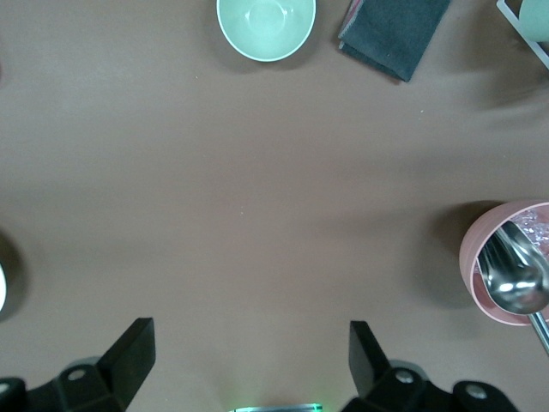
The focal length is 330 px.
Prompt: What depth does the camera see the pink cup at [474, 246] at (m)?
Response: 0.475 m

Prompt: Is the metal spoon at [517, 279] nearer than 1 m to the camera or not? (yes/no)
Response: yes

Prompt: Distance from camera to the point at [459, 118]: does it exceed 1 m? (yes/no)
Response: no

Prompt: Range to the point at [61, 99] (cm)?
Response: 47.6 cm

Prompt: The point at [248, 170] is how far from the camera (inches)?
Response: 20.2 in

